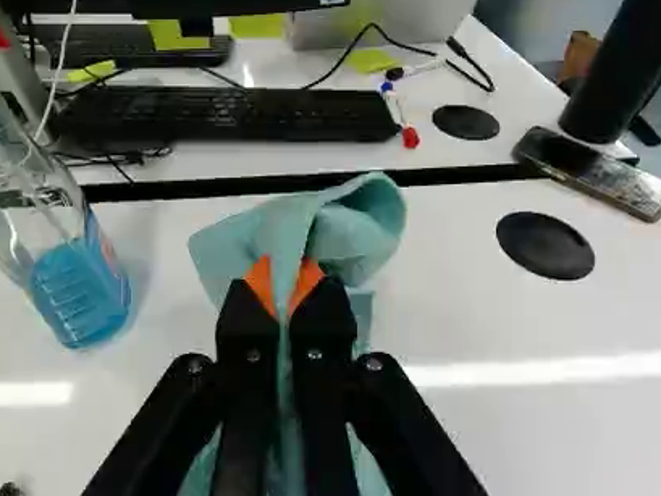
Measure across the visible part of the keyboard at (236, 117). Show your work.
Actual size ≈ 43.2 cm
Endpoints: (57, 117), (391, 117)
Size in the image = 391 - 57 = 334 px
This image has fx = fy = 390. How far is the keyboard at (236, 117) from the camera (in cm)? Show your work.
Depth = focal length * actual size / size in the image = 390 * 43.2 / 334 = 50.4 cm
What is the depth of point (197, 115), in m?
0.505
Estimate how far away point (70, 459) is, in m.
0.257
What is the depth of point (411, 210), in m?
0.429
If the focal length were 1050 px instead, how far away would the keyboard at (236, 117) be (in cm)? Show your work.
Depth = focal length * actual size / size in the image = 1050 * 43.2 / 334 = 135.8 cm
